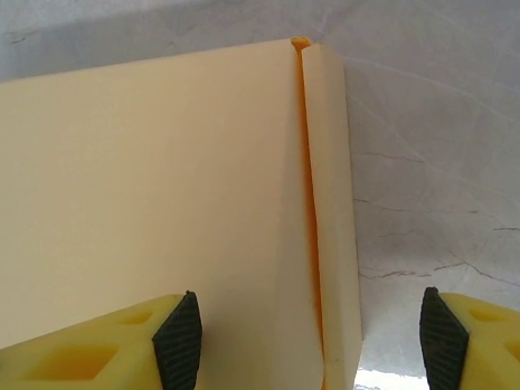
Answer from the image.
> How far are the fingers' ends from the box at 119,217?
58 millimeters.
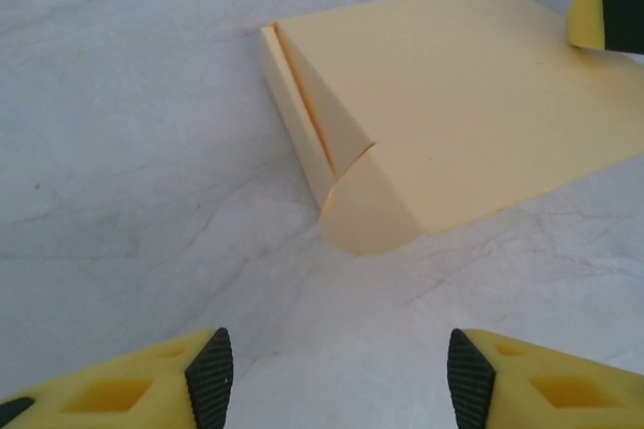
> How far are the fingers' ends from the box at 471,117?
103 millimeters.
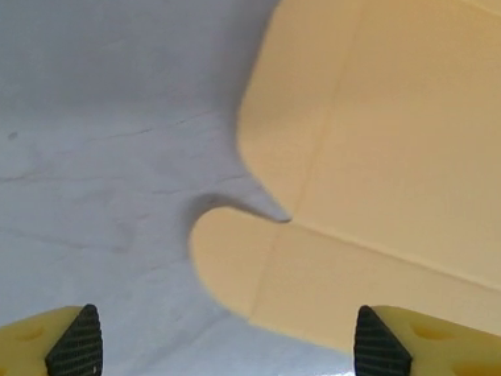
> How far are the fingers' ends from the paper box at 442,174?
139 millimeters.
